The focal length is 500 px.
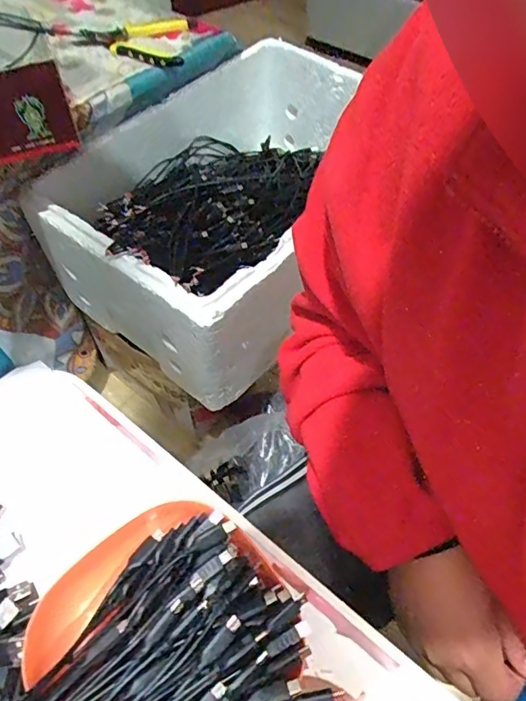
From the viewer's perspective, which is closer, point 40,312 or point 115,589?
point 115,589

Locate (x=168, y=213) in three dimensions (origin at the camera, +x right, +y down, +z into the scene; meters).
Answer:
(-0.113, -0.164, 0.602)

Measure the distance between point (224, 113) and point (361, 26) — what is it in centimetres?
97.6

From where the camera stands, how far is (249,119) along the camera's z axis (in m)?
0.901

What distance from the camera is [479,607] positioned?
315 mm

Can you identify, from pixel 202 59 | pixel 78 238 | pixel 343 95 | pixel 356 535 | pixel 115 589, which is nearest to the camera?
pixel 115 589

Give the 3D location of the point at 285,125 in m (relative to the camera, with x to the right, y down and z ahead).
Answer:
(0.042, -0.424, 0.945)

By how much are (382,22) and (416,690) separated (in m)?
1.780

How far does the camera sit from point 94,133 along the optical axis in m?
0.651

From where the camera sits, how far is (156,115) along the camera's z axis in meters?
0.740

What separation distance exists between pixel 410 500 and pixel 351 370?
10.7 centimetres

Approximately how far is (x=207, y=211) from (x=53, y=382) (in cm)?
31.3

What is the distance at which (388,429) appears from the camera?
35.1 centimetres

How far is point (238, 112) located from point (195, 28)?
162mm

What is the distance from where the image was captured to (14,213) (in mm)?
630

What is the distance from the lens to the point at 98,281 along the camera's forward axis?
0.637 meters

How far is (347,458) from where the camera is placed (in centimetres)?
36.7

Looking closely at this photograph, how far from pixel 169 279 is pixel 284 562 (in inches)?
13.18

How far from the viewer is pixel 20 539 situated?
33.6 cm

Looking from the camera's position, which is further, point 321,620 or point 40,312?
point 40,312

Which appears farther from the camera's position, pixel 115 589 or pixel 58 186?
pixel 58 186

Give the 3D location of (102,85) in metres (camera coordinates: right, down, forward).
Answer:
(-0.203, -0.336, 0.637)

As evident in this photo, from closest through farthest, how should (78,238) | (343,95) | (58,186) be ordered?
(78,238) < (58,186) < (343,95)
